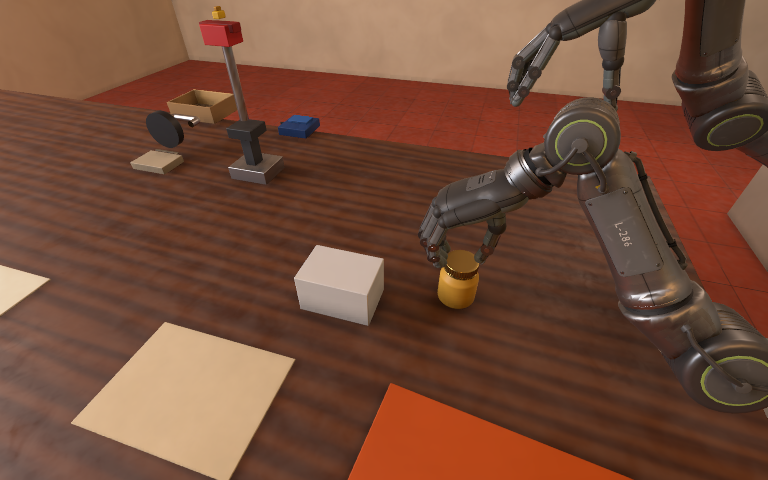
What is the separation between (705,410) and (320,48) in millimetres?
4634

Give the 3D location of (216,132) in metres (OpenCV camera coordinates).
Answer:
(-0.564, -0.362, 1.251)

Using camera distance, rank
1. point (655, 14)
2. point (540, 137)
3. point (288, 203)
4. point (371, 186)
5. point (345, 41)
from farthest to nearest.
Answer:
point (345, 41), point (655, 14), point (540, 137), point (371, 186), point (288, 203)

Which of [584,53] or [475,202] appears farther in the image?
[584,53]

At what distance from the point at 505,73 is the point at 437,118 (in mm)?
1140

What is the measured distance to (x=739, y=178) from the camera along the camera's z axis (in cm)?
255.2

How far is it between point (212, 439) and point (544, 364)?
49.3cm

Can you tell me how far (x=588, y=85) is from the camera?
372.8 cm

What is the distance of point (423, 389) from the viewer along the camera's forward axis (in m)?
0.55

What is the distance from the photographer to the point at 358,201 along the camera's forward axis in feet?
3.06

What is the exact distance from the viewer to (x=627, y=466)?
0.47 metres

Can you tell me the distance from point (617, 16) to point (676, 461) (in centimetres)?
57.7

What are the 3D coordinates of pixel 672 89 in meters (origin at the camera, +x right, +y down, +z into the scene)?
(2.753, -1.436, 3.547)

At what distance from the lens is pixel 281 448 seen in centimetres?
48.9

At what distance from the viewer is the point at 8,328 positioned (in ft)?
2.08

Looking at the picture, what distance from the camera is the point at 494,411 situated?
20.74 inches

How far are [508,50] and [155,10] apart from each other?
13.069 feet

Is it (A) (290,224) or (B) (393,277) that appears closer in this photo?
(B) (393,277)

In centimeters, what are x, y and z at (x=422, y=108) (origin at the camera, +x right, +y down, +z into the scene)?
(36.7, -125.5, 354.6)

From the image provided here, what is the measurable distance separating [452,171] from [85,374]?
2.965 ft

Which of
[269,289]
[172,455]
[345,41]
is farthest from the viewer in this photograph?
[345,41]

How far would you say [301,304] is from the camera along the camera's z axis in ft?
2.16

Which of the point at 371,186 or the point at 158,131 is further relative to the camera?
the point at 158,131
